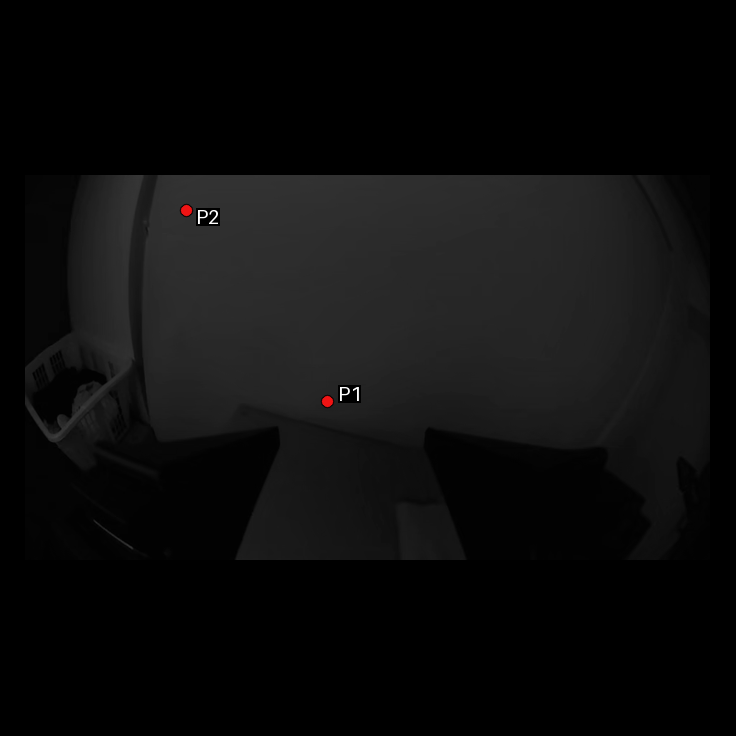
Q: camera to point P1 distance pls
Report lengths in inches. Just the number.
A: 23.1
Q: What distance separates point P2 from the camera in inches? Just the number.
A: 14.2
